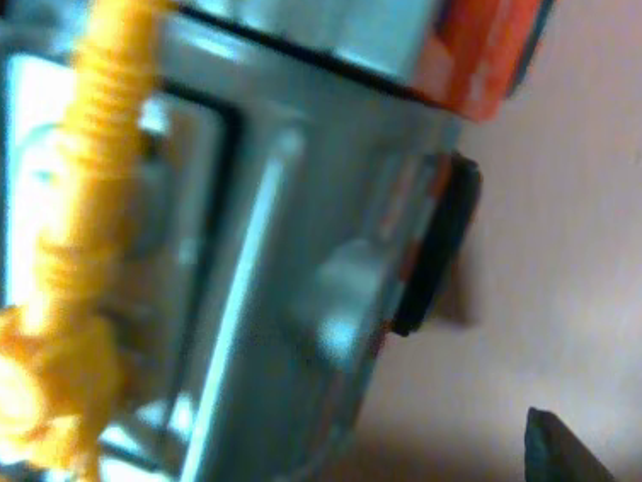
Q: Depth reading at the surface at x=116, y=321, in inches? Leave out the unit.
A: 2.4
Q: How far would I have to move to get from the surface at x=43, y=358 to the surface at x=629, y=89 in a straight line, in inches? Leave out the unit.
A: 4.1
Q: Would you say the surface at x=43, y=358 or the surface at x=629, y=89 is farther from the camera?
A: surface at x=629, y=89
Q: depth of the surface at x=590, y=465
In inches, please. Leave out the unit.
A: 2.7
